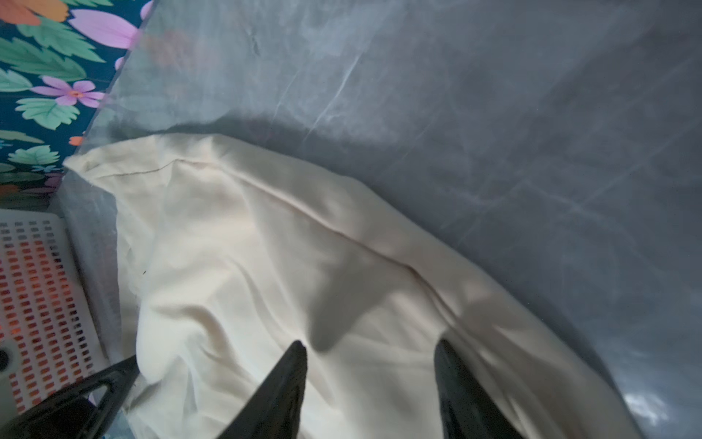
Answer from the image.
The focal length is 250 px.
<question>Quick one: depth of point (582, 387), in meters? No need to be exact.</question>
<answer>About 0.08 m.</answer>
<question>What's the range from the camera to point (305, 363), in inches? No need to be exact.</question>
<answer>That's 3 in.</answer>
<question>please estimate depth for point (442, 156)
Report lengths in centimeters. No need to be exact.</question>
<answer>10 cm or so.</answer>
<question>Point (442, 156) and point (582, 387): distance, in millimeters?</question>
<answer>Around 90 mm.</answer>
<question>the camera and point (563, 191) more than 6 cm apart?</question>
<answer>yes</answer>
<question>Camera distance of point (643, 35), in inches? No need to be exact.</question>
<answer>About 3 in.</answer>
